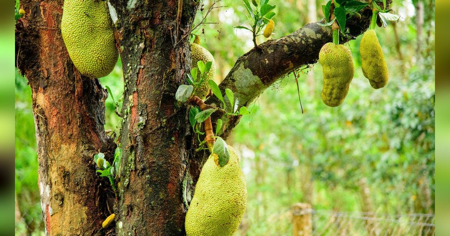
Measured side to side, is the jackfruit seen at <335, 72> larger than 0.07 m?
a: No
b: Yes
b

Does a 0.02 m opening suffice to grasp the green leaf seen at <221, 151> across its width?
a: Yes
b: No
b

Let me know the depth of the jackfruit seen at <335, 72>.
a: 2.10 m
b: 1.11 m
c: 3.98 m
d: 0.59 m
a

